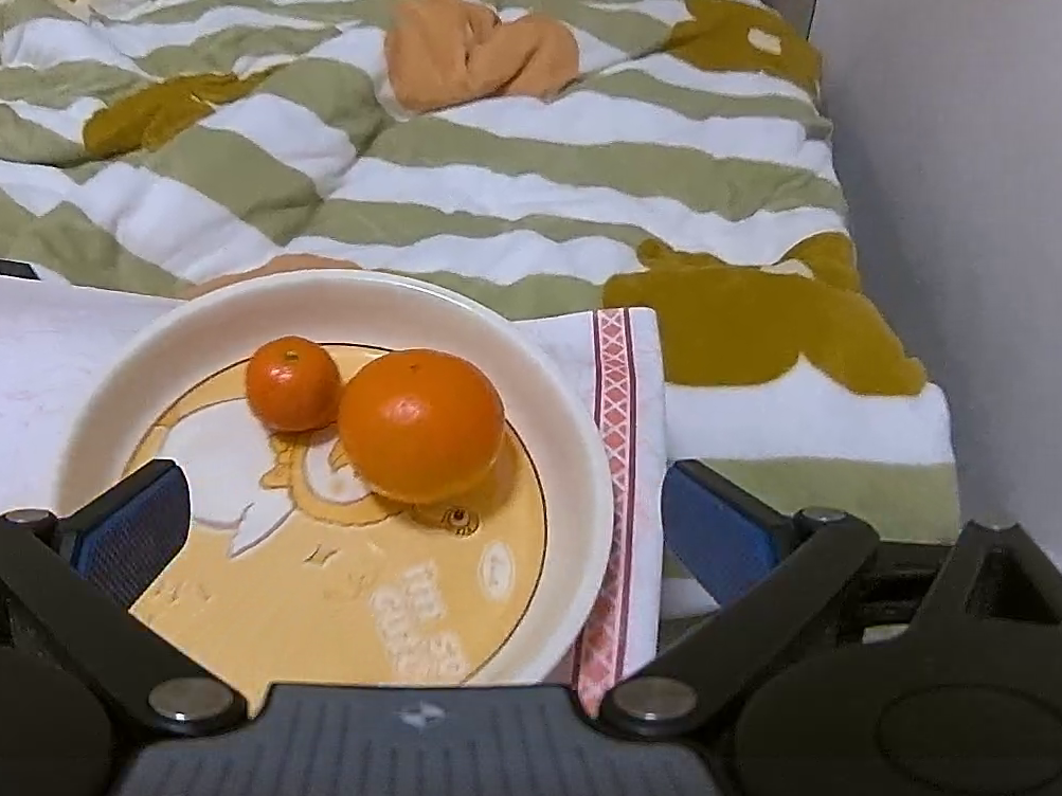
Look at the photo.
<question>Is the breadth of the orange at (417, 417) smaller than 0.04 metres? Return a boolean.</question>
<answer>False</answer>
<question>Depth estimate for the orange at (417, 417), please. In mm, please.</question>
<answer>It's 266 millimetres away.</answer>
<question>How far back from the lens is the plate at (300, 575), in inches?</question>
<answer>Looks like 10.6 inches.</answer>
